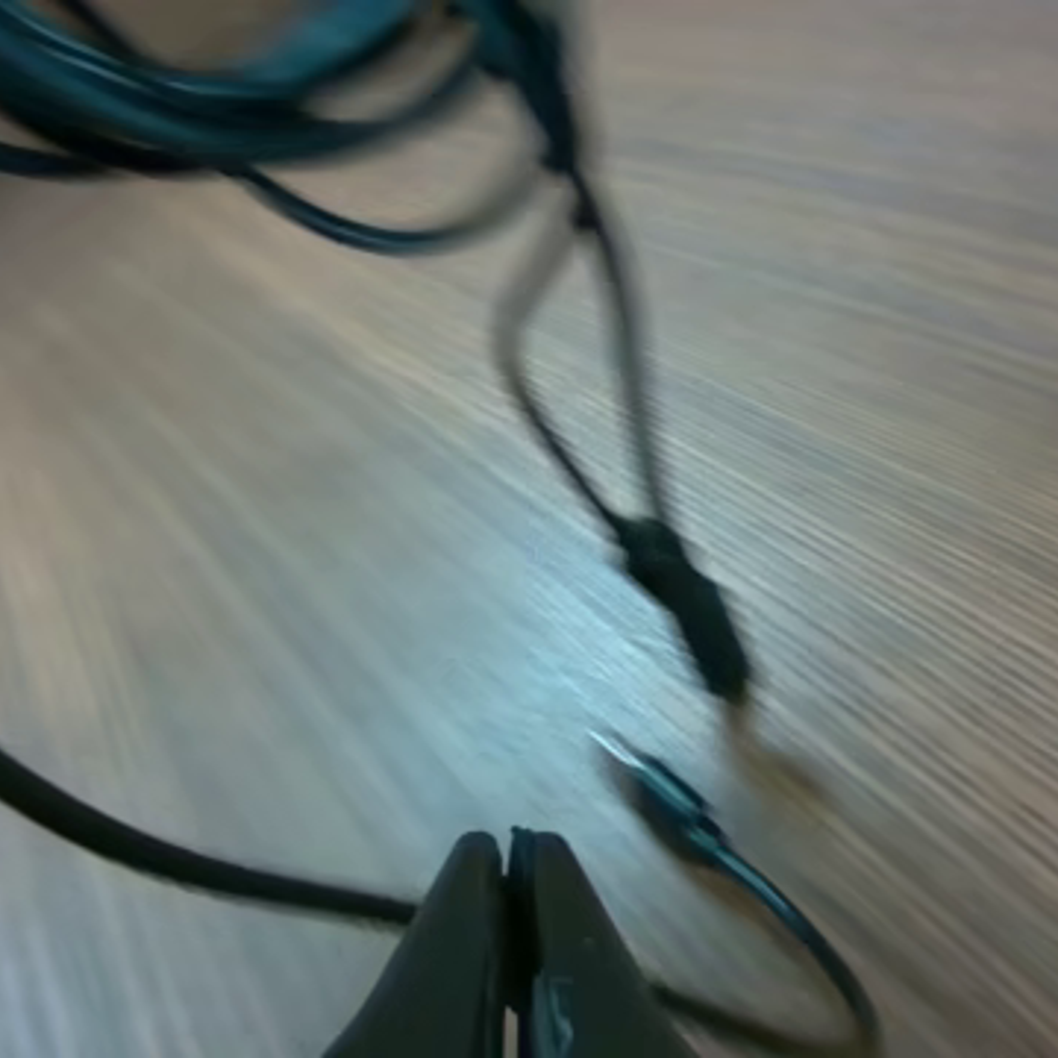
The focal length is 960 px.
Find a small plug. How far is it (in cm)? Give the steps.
Location: (674, 809)
Edges: (593, 731), (718, 856)
Apparent size = √((718 - 593)² + (856 - 731)²) = 177 px
Physical size ≈ 3.9 cm
Depth = focal length × physical size / apparent size = 960 × 3.9 / 177 = 21.2 cm
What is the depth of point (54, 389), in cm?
43.5
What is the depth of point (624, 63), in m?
0.455
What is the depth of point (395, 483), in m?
0.298
